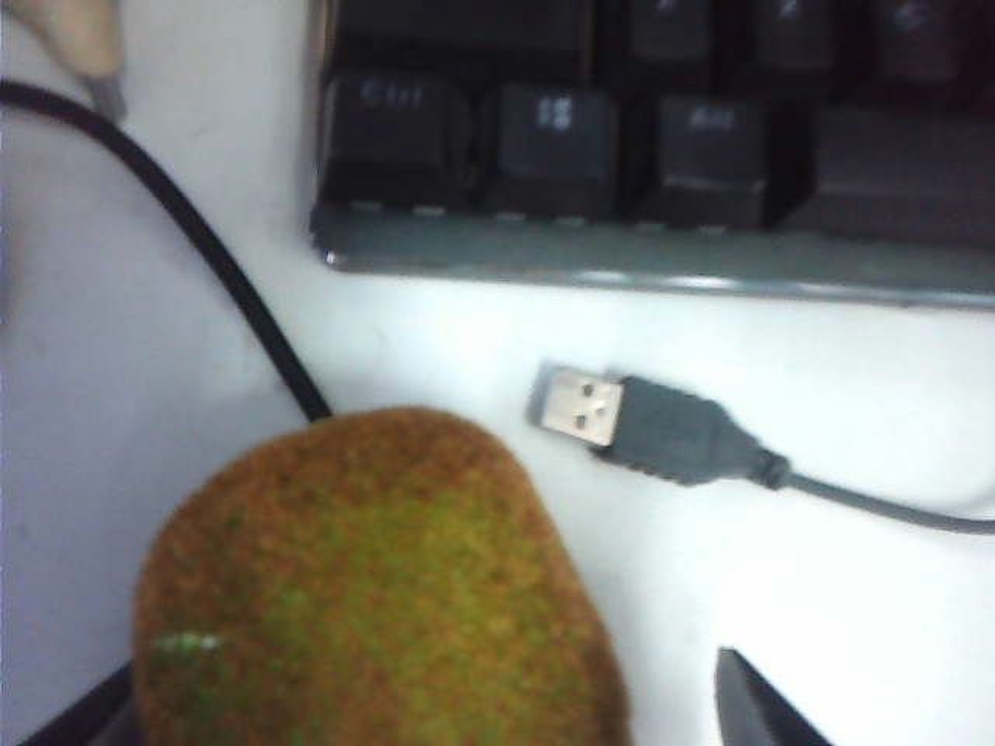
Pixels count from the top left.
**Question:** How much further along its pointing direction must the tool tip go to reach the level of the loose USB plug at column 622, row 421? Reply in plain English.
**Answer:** Ignoring sideways offset, the loose USB plug at column 622, row 421 is ahead of the fingertips along the gripper's axis by 4.0 cm.

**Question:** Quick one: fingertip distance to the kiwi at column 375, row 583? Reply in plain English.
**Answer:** Distance from the claw tips to the kiwi at column 375, row 583 is estimated at 2.3 cm.

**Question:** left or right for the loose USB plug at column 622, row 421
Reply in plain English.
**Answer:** In the photo, the loose USB plug at column 622, row 421 is found to the right of the gripper.

